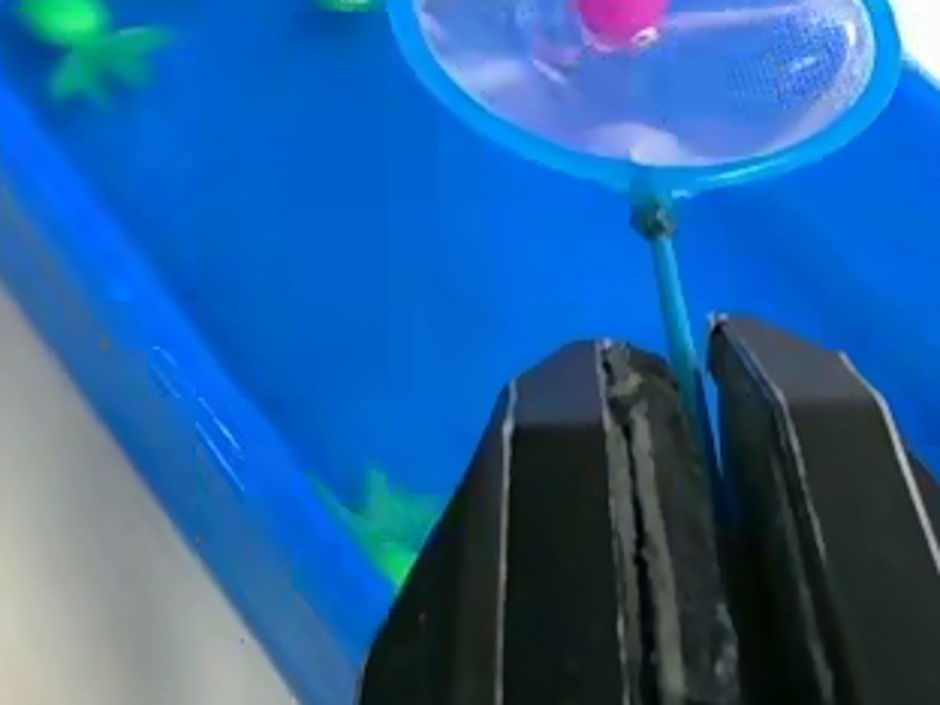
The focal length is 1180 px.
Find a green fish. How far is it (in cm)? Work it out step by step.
Location: (70, 19)
Edge pixels: (25, 26), (143, 80)
Span in pixels = sqrt((143 - 25)**2 + (80 - 26)**2) = 130 px
Physical span ~ 3.2 cm
Distance from the camera = focal length * physical span / span in pixels = 1180 * 3.2 / 130 = 29.0 cm
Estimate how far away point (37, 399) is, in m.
0.248
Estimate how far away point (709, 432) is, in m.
0.084
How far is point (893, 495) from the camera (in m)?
0.068
